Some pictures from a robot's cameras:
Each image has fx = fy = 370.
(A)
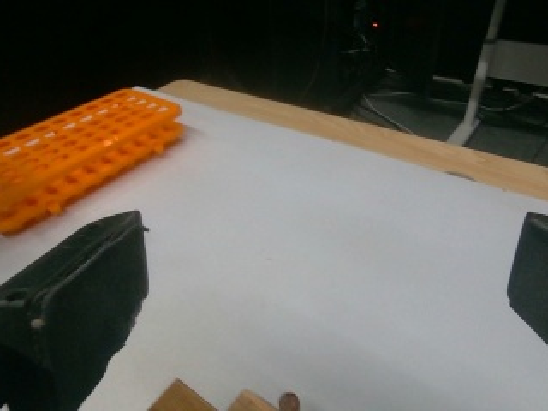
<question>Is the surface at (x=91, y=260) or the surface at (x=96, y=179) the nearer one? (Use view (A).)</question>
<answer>The surface at (x=91, y=260)</answer>
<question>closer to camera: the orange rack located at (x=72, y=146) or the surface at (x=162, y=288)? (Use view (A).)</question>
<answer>The surface at (x=162, y=288)</answer>
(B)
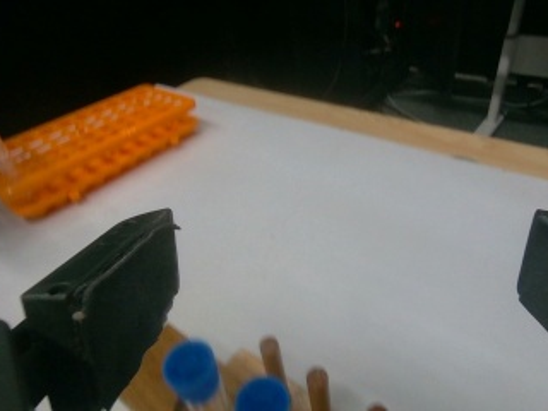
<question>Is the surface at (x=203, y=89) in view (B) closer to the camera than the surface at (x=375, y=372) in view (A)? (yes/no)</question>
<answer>No</answer>
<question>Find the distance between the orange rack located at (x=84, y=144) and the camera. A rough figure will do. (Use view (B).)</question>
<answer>0.44 m</answer>
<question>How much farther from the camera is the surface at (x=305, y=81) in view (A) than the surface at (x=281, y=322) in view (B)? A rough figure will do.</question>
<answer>1.35 m</answer>
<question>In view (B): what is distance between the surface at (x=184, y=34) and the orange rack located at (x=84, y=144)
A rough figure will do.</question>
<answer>1.09 m</answer>
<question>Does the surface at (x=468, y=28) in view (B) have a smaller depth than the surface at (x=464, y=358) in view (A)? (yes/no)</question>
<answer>No</answer>
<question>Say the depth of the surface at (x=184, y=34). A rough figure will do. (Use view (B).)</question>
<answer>1.37 m</answer>
